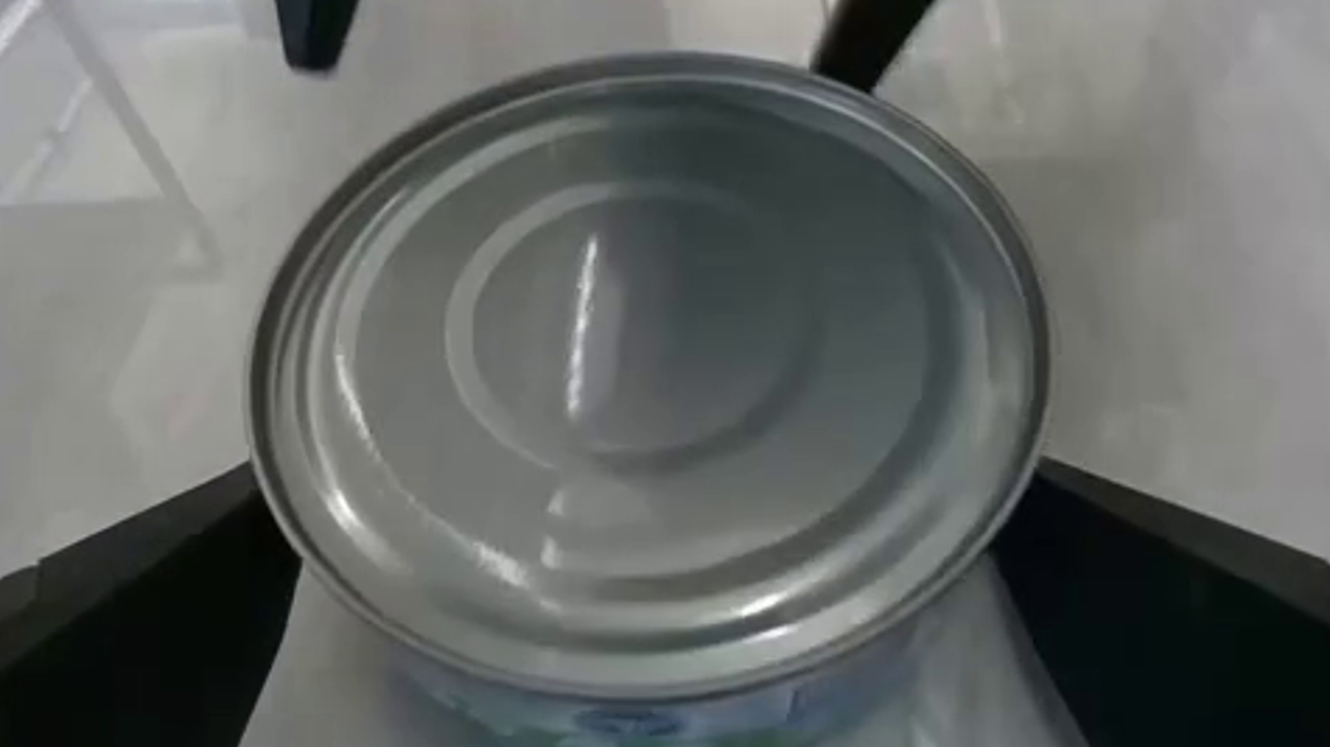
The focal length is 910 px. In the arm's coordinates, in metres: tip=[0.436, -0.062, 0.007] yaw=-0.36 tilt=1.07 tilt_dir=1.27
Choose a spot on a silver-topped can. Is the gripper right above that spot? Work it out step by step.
Silver-topped can: pixel (645, 365)
Spot straight below the gripper: (655, 488)
Offset right in the image ≈ 0.000 m
Offset up in the image ≈ 0.001 m
Image right, in the arm's axes = (cos(yaw), sin(yaw)) = (cos(-0.36), sin(-0.36)) = (0.936, -0.352)
Image up, in the arm's axes = (-sin(yaw), cos(yaw)) = (0.352, 0.936)
Move = offset right × image right + offset up × image up = 0.000 × (0.936, -0.352) + 0.001 × (0.352, 0.936) = (0.000, 0.001) m
Target = tip + move = (0.436, -0.062) + (0.000, 0.001) = (0.436, -0.061) m
Distance to move = √(0.000² + 0.001²) = 0.001 m
Lined up (within 0.02 m)? 0.001 < 0.02, so yes
